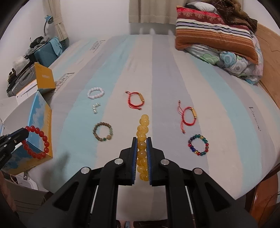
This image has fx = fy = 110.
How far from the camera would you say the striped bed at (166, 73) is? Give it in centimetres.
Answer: Close to 49.0 cm.
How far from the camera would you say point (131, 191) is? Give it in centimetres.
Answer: Close to 20.1 cm.
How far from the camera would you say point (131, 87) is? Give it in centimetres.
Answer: Close to 41.7 cm.
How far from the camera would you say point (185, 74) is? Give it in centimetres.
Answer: Close to 49.4 cm.
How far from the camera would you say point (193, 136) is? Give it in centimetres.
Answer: Close to 28.1 cm.
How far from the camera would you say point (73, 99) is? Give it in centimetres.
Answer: Close to 38.3 cm.
